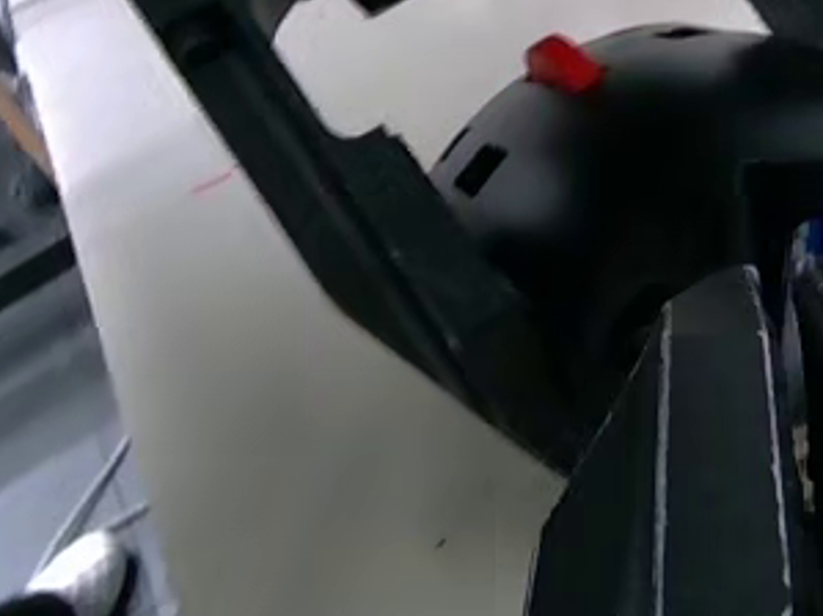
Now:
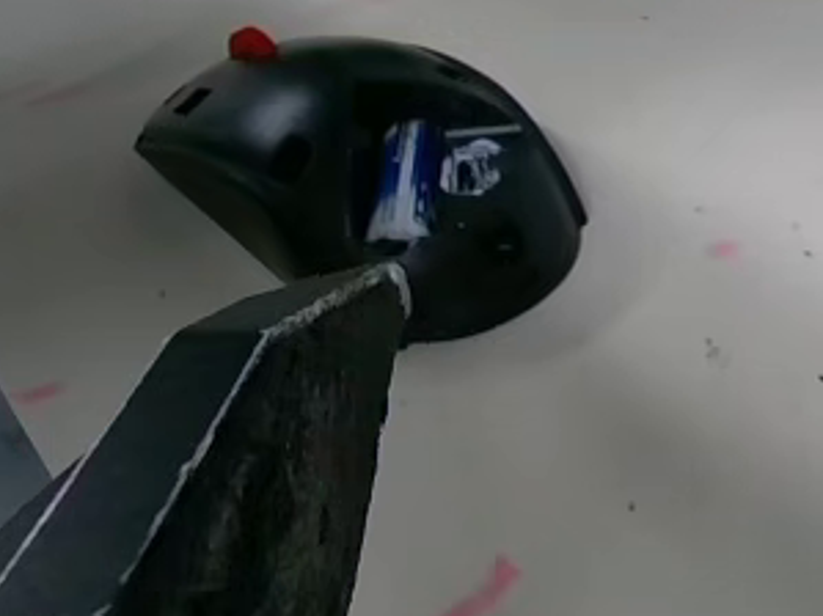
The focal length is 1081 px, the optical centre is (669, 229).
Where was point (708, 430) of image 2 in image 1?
out of view
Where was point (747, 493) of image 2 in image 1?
out of view
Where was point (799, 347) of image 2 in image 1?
out of view
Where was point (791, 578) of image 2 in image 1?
out of view
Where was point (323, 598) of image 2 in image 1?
on the gripper
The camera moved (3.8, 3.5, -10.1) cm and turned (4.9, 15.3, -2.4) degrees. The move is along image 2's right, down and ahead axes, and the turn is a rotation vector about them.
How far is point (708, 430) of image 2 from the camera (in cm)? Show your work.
In image 1: out of view, so can't triangulate
Depth ≈ 18.3 cm
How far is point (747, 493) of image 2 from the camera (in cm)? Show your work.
In image 1: out of view, so can't triangulate
Depth ≈ 17.3 cm
